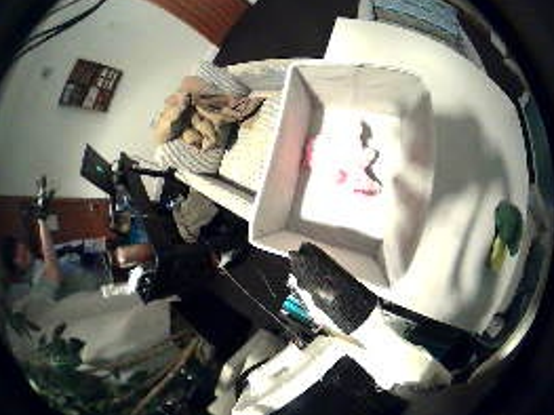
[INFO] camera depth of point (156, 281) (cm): 55.6
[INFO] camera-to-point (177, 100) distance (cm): 57.4
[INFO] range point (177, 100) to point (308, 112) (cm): 66.5
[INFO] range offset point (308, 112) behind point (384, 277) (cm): 13.3
